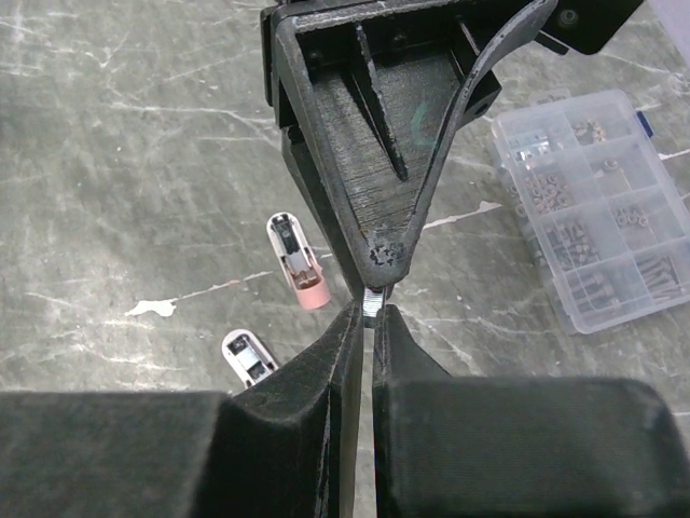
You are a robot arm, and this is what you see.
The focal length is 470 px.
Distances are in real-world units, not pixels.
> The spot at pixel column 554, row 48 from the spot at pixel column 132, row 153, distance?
Approx. 36.2 cm
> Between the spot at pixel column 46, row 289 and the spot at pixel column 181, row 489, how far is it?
Approx. 42.7 cm
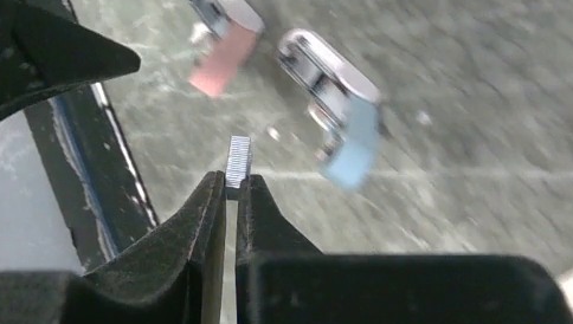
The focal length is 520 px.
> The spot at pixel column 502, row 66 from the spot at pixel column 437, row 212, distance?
Approx. 8.0 cm
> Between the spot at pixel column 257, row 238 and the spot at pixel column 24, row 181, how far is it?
Approx. 47.6 cm
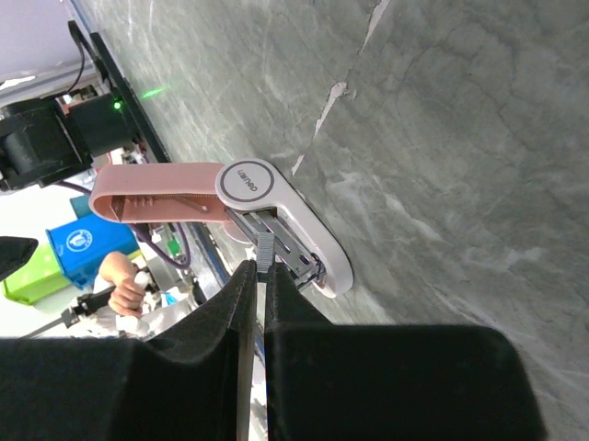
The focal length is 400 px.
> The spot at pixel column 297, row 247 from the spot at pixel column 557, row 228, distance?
Approx. 9.5 cm
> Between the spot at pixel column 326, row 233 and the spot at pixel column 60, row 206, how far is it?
Approx. 279.3 cm
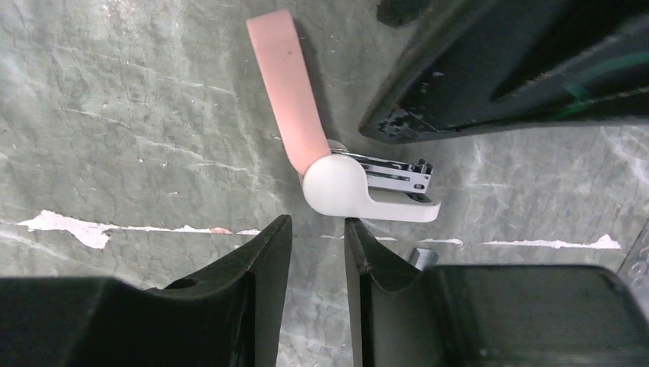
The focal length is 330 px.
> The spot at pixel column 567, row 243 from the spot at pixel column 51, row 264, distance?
Approx. 27.9 cm
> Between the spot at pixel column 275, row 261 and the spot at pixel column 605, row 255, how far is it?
Approx. 22.3 cm
